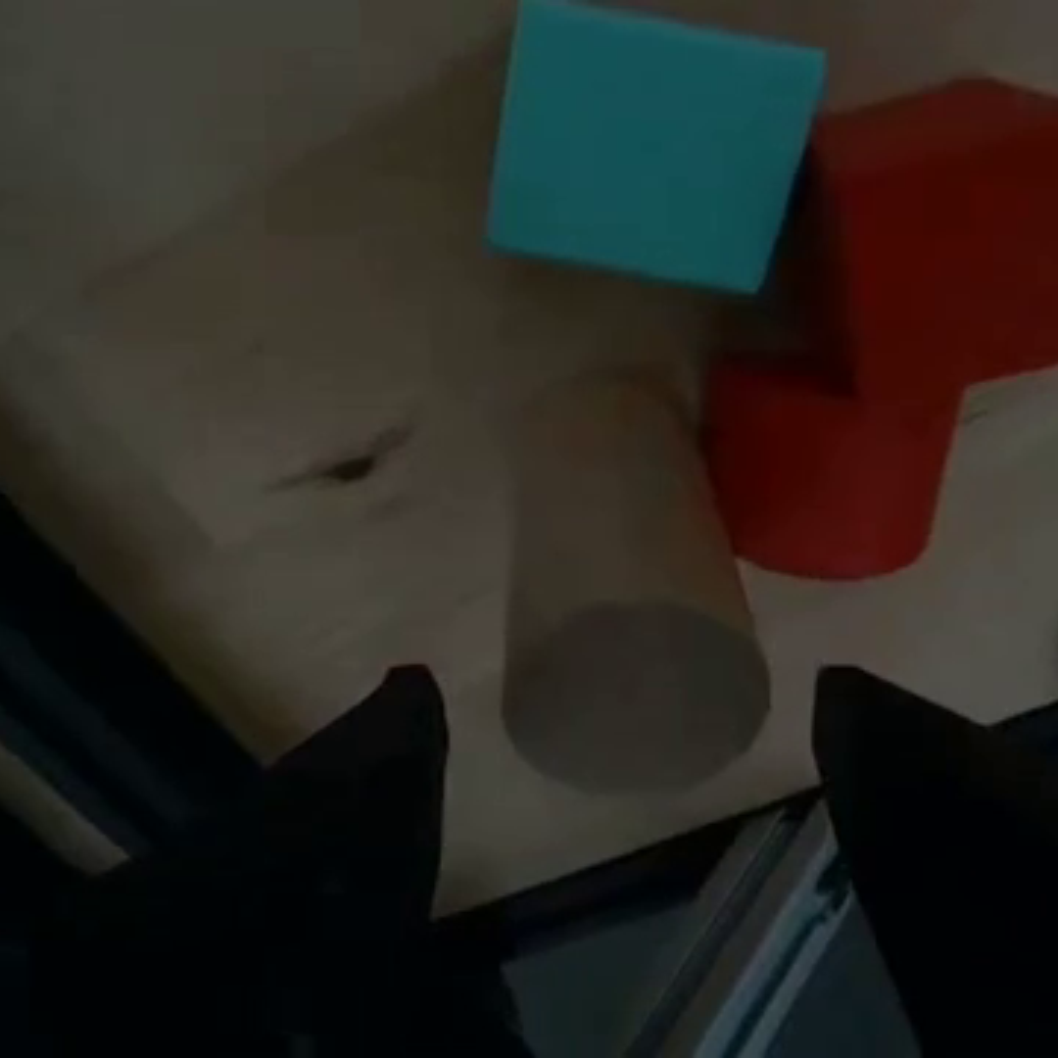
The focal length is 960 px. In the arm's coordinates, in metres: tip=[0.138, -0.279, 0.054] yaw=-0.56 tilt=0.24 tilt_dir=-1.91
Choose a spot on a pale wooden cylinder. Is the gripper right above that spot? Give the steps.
Pale wooden cylinder: pixel (630, 636)
Where the gripper would land: (641, 705)
Gap right in the image ~ -0.003 m
Gap up in the image ~ 0.014 m
Image right, in the arm's axes = (cos(yaw), sin(yaw)) = (cos(-0.56), sin(-0.56)) = (0.847, -0.531)
Image up, in the arm's axes = (-sin(yaw), cos(yaw)) = (0.531, 0.847)
Move = gap right * image right + gap up * image up = -0.003 * (0.847, -0.531) + 0.014 * (0.531, 0.847) = (0.005, 0.013) m
Goal = tip + move = (0.138, -0.279) + (0.005, 0.013) = (0.143, -0.266) m
Distance to move = sqrt(0.005**2 + 0.013**2) = 0.014 m
Lined up (within 0.02 m)? 0.014 < 0.02, so yes
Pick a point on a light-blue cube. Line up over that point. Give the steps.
Light-blue cube: pixel (653, 145)
Where the gripper would land: (641, 705)
Gap right in the image ~ 0.003 m
Gap up in the image ~ 0.054 m
Image right, in the arm's axes = (cos(yaw), sin(yaw)) = (cos(-0.56), sin(-0.56)) = (0.847, -0.531)
Image up, in the arm's axes = (-sin(yaw), cos(yaw)) = (0.531, 0.847)
Move = gap right * image right + gap up * image up = 0.003 * (0.847, -0.531) + 0.054 * (0.531, 0.847) = (0.031, 0.044) m
Goal = tip + move = (0.138, -0.279) + (0.031, 0.044) = (0.169, -0.235) m
Distance to move = sqrt(0.031**2 + 0.044**2) = 0.054 m
Lined up before moving (within 0.02 m)? 0.054 >= 0.02, so no
